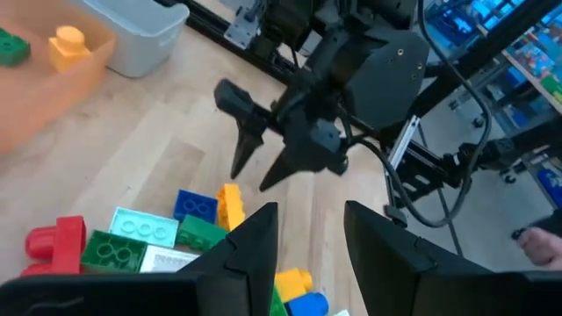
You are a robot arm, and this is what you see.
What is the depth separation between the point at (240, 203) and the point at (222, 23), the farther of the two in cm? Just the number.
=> 25.3
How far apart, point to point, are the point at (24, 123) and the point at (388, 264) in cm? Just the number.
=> 35.1
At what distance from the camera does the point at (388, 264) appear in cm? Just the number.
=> 7.0
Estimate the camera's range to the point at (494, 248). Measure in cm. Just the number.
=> 248.6
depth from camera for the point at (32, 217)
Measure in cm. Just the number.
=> 25.9
